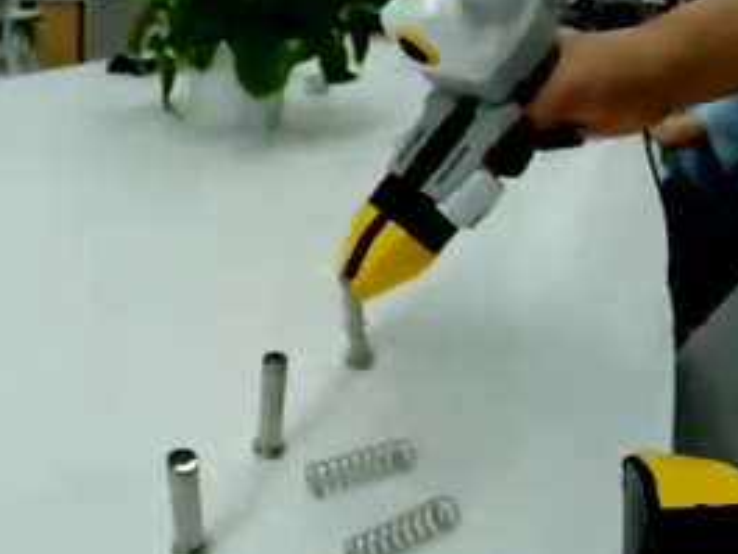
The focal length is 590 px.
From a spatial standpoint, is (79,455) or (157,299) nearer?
(79,455)

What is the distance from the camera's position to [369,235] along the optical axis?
1.103ft

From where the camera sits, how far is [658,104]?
289mm

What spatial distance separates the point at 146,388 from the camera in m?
0.311

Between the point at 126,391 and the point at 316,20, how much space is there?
55.1cm

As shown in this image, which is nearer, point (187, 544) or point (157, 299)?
point (187, 544)

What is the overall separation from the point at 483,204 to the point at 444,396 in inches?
4.61

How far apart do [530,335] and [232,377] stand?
8.23 inches

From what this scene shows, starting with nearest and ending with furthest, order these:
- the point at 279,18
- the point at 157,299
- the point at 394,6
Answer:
the point at 394,6
the point at 157,299
the point at 279,18

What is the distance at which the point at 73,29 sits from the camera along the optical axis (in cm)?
403.2

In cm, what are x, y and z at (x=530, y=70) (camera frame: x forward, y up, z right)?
(28.7, 10.5, 8.7)

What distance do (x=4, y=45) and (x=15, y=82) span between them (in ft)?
7.158

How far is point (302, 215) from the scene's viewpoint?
0.547 m

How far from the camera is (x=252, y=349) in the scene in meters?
0.360

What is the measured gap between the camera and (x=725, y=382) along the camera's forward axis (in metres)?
0.333

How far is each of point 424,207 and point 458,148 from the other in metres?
0.037

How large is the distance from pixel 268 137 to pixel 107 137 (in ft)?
0.715

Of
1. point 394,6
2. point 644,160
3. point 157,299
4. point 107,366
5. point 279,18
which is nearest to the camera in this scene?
point 394,6

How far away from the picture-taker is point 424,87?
1.218m

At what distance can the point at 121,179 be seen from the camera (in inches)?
22.72

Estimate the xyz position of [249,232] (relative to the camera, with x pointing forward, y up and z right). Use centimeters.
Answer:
(50.5, 3.8, -10.4)

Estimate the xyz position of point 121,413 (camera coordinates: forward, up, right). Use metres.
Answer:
(0.290, -0.076, -0.130)

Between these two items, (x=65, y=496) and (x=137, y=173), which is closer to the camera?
(x=65, y=496)
